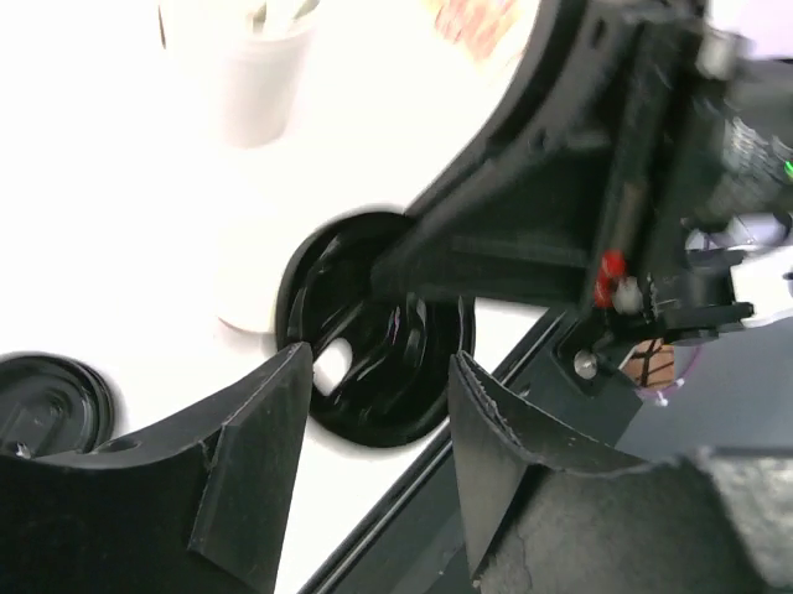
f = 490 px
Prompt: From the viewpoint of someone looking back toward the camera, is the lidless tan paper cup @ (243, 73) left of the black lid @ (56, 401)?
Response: Yes

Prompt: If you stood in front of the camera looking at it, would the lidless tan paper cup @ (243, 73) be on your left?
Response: No

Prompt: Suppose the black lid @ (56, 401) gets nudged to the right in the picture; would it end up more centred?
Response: Yes

